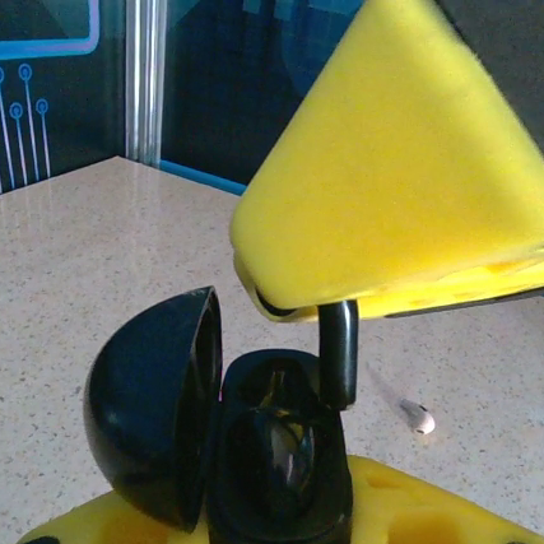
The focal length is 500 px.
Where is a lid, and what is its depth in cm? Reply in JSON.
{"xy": [153, 382], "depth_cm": 6.3}
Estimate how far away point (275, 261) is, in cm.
6.6
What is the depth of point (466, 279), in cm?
7.1
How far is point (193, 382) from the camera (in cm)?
6.8
